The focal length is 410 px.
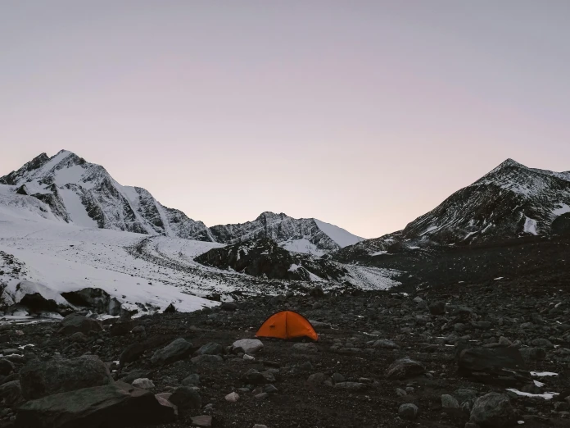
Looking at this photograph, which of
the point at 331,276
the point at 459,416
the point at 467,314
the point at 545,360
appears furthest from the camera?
the point at 331,276

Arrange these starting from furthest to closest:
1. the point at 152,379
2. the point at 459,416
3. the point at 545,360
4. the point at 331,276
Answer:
the point at 331,276 > the point at 545,360 > the point at 152,379 > the point at 459,416

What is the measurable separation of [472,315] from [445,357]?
8.32m

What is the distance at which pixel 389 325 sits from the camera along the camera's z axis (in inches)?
664

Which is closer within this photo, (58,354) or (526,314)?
(58,354)

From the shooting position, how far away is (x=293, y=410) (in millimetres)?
6798

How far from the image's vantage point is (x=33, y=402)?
6025mm

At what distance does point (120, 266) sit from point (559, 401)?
127ft

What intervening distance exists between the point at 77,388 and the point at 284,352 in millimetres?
5387

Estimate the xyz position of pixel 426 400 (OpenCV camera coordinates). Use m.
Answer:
(2.55, 3.37, 7.33)

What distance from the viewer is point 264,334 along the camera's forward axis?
13.3 meters

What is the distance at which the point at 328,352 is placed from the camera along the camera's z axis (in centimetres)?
1101

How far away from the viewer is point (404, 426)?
6.20m

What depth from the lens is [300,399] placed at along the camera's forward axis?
24.1ft

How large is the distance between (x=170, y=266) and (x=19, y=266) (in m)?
29.5

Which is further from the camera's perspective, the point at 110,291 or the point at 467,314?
the point at 110,291

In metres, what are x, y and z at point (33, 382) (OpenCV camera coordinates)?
(-4.22, 2.84, 6.88)

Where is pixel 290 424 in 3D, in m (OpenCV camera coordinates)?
(0.08, 3.20, 6.20)

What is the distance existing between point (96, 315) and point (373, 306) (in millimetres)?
15090

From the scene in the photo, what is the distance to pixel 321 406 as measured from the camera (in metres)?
7.05

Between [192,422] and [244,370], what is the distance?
3073 millimetres

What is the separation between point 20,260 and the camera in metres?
23.0

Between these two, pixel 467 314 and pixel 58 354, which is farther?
pixel 467 314
